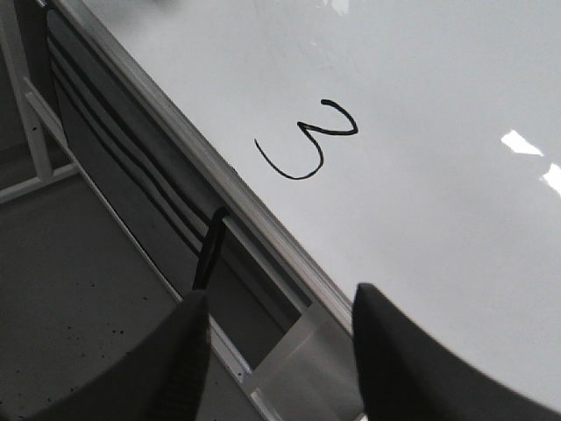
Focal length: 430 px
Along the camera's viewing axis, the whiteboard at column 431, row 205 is 29.5 centimetres out.
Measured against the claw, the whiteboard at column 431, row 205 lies right.
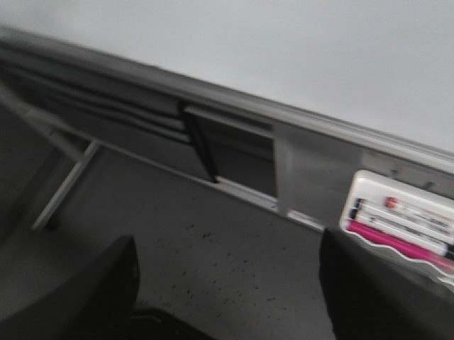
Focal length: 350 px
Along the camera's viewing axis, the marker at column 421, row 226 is 41.2 centimetres out.
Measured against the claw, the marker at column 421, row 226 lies right.
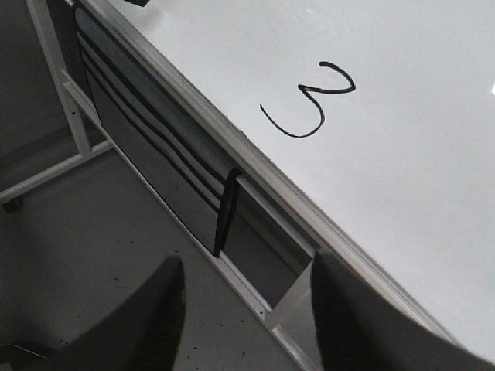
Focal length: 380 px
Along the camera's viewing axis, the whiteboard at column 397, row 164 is 29.0 centimetres out.
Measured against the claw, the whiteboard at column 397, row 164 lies right.
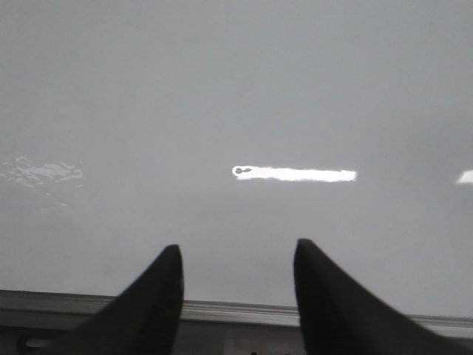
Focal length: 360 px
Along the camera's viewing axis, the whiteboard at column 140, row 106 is 36.5 centimetres out.
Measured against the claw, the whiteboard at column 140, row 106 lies left.
